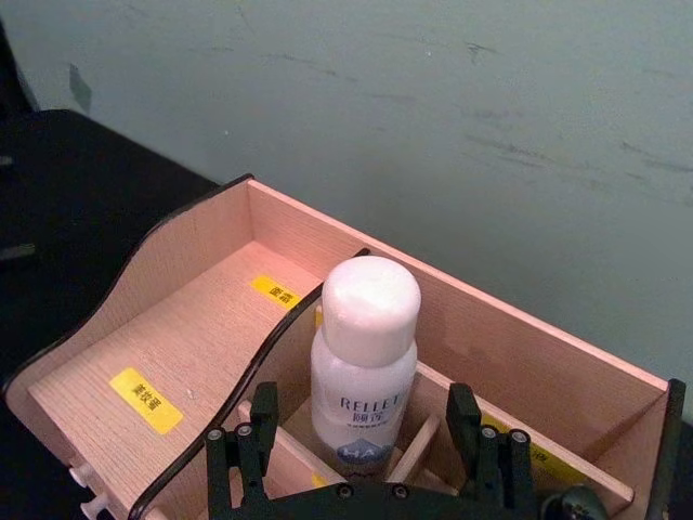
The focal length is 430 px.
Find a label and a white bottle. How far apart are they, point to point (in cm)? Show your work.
Label: pixel (135, 390), depth ≈ 23.4 cm
White bottle: pixel (364, 346), depth ≈ 14.7 cm
Gap in the image plane ≈ 12.9 cm
Depth gap = 23.4 - 14.7 = 8.7 cm
Total distance = √(gap in the image plane² + depth gap²) = √(12.9² + 8.7²) = 15.6 cm
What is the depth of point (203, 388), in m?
0.237
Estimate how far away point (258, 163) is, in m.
0.484
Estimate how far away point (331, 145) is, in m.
0.402
